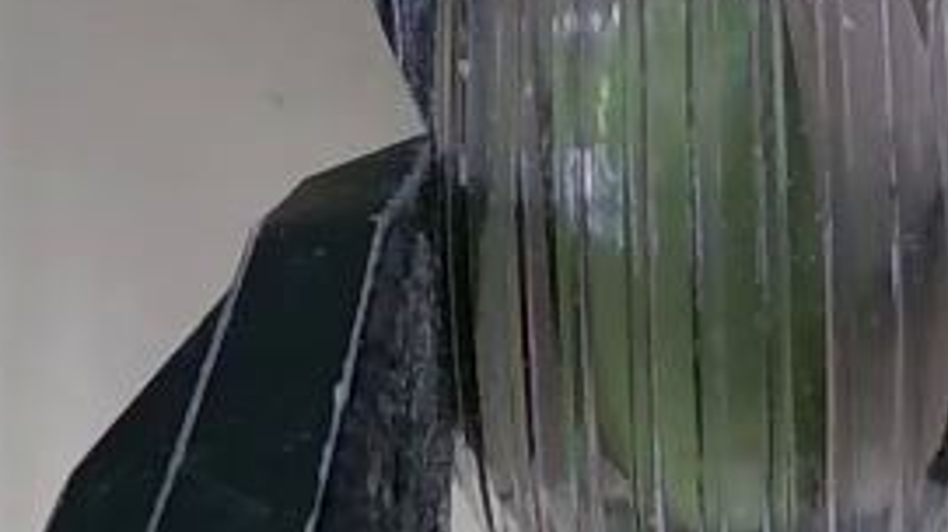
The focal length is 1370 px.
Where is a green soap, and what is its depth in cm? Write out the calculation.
Pixel: (697, 190)
Opposite edges: (558, 262), (820, 248)
Size in pixels = sqrt((820 - 558)^2 + (262 - 248)^2) = 262 px
Physical size ≈ 1.6 cm
Depth = focal length * physical size / size in pixels = 1370 * 1.6 / 262 = 8.4 cm
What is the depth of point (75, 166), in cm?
19.4
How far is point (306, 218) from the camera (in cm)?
8.2
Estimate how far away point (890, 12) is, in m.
0.087
